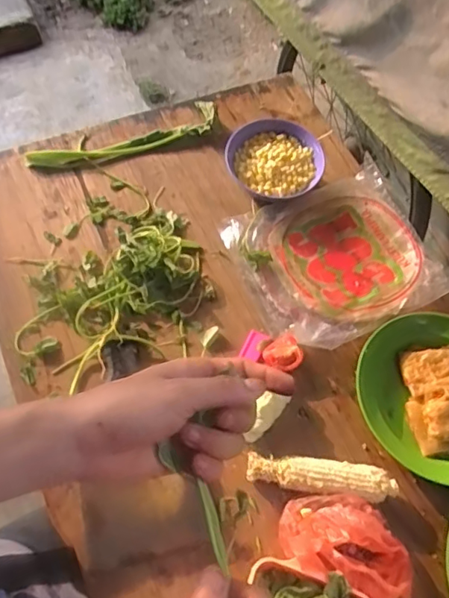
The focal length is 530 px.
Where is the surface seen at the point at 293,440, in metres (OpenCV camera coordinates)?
(0.085, 0.173, 0.661)

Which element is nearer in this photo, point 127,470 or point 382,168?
point 127,470

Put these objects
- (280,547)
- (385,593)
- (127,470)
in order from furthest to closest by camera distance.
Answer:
(280,547) > (385,593) > (127,470)

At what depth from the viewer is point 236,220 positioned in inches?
31.11

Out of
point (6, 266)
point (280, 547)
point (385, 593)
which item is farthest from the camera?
point (6, 266)

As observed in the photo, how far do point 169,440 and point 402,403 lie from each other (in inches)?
17.30

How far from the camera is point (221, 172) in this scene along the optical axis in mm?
867

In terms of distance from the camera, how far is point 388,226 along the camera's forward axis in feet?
2.698

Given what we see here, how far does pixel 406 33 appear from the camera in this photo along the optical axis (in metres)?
1.090

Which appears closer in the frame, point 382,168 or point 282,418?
point 282,418

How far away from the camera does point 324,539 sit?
1.839 feet

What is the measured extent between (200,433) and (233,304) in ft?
1.326

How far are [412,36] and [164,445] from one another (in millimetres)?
1061

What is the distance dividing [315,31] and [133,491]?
119.7 centimetres

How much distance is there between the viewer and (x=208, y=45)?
2640 mm

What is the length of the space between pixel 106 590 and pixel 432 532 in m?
0.367

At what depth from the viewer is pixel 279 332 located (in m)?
0.712

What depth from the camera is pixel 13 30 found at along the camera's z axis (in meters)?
2.294

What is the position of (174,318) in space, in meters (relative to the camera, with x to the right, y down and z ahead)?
(-0.066, 0.025, 0.714)

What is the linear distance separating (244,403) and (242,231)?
1.509ft

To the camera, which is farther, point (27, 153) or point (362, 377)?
point (27, 153)

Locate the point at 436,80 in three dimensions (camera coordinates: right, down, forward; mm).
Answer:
(425, -437, 1051)

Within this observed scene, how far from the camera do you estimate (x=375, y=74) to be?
3.967ft
